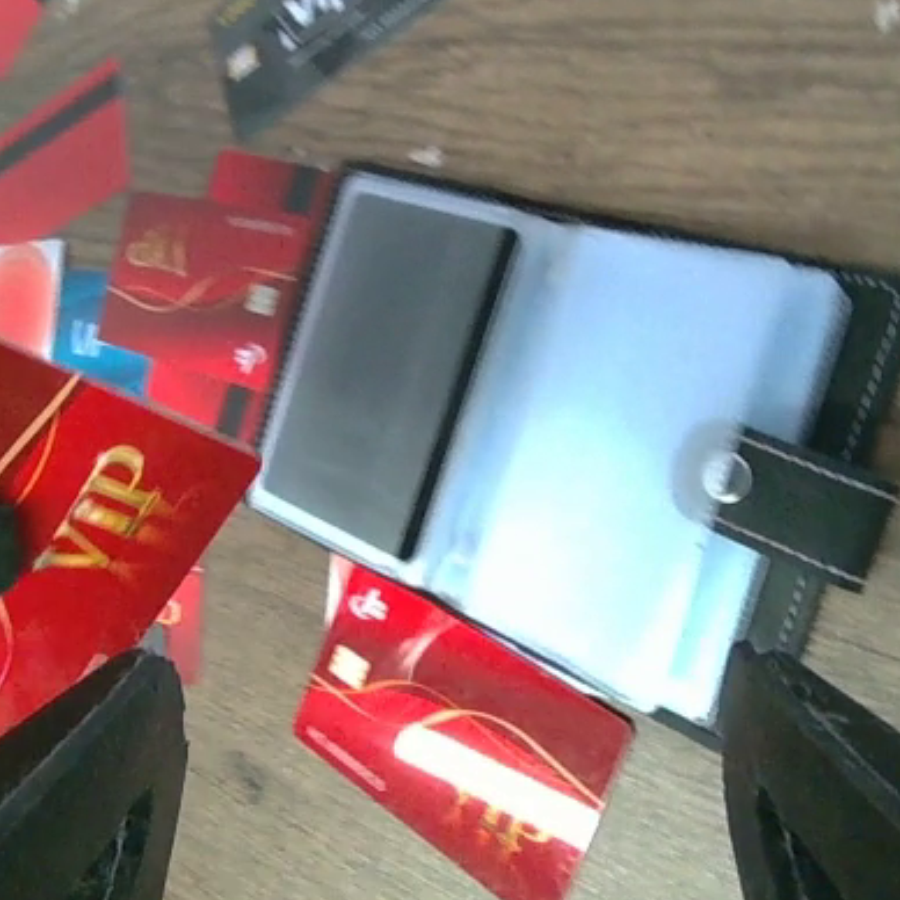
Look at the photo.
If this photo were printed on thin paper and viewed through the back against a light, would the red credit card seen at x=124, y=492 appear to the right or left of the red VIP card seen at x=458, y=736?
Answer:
Right
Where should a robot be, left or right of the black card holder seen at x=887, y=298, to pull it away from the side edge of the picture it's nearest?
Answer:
Left
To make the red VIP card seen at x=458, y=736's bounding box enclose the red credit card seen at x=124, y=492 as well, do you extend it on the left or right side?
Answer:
Left
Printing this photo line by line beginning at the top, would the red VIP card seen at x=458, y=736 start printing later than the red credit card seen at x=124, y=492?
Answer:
Yes
